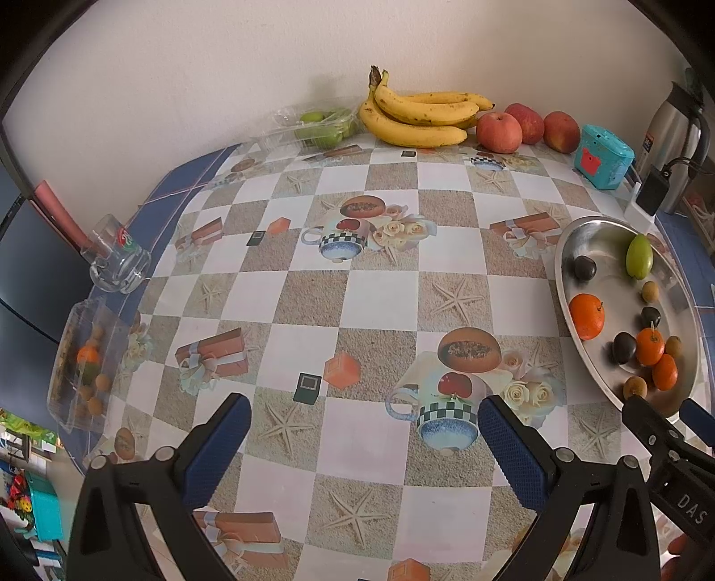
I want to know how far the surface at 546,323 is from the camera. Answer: 206 mm
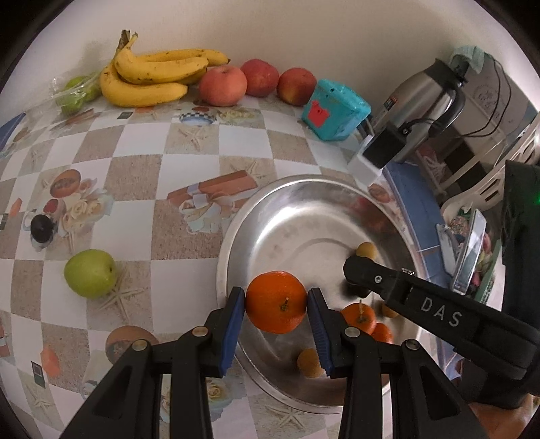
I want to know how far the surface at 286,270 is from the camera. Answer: 192 mm
